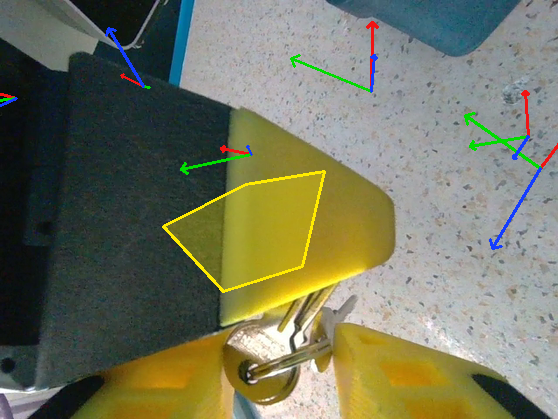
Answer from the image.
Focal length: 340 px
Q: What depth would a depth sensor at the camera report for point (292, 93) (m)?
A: about 0.262 meters
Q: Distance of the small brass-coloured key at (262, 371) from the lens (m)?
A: about 0.080 meters
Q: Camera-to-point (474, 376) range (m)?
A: about 0.062 meters
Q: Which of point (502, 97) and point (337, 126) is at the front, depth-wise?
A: point (502, 97)
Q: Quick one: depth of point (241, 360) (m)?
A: about 0.081 meters
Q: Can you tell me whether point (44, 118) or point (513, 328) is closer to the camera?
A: point (44, 118)
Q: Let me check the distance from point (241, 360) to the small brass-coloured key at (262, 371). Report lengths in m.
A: about 0.006 meters
